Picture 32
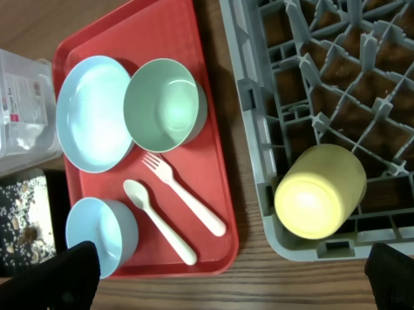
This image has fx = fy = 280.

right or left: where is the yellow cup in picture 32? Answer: right
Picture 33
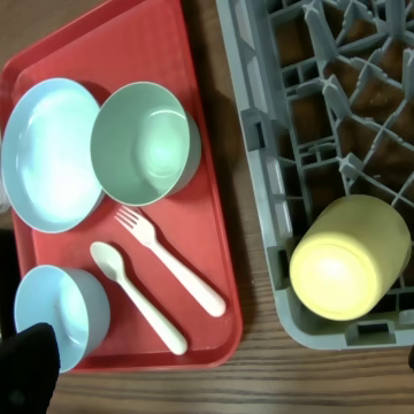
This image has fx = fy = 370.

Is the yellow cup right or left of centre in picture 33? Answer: right
